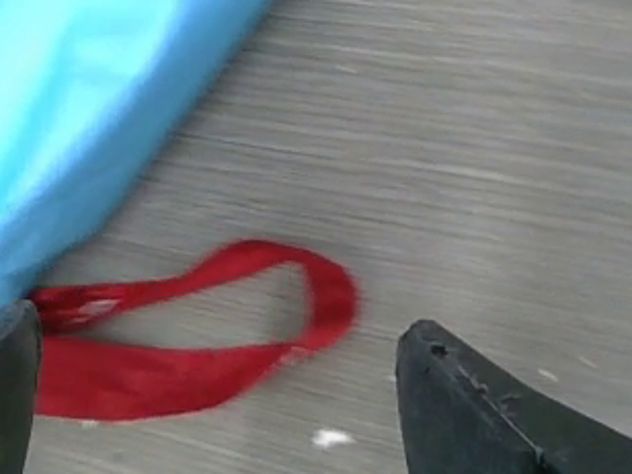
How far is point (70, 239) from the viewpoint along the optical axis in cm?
28.9

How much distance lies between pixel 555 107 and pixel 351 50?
68mm

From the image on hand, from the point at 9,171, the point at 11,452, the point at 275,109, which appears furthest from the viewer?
the point at 275,109

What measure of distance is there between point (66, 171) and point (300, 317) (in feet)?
0.288

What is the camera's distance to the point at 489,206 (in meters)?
0.282

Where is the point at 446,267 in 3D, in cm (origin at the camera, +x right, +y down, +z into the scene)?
(4.0, 1.0, 28.1)

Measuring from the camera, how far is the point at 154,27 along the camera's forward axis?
24.8 cm

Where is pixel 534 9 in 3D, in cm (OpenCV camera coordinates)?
(6.9, -7.3, 29.0)

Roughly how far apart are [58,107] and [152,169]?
0.060m

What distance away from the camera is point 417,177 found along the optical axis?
288mm

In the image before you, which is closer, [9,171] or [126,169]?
[9,171]

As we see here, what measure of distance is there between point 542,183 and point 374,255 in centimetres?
5.6

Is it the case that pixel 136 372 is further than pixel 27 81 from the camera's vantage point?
Yes

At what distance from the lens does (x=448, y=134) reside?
288mm

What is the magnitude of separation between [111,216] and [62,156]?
0.059 m

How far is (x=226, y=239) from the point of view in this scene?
297 millimetres

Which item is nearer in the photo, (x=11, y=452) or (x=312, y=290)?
(x=11, y=452)

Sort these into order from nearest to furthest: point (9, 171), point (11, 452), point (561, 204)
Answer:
1. point (11, 452)
2. point (9, 171)
3. point (561, 204)

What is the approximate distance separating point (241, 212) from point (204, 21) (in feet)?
0.223

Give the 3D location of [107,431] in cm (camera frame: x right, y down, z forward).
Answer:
(-7.1, 6.6, 29.4)

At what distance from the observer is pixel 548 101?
0.284 meters

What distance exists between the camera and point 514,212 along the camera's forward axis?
0.919ft

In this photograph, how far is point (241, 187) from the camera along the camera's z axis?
29.9cm
